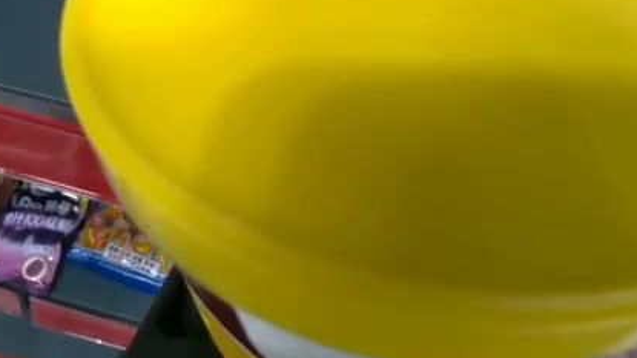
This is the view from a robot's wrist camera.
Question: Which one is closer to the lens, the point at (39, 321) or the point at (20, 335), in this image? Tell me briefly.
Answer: The point at (39, 321), I think.

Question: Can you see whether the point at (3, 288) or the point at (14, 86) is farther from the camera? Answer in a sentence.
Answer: The point at (3, 288), it's more distant.

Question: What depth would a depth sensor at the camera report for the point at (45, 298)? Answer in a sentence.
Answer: It's about 602 mm away.

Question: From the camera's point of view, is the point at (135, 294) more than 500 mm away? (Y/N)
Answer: Y

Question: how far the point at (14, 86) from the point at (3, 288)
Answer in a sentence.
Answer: I get 463 mm.

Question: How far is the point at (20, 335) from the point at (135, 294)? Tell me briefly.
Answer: 515 mm or so.

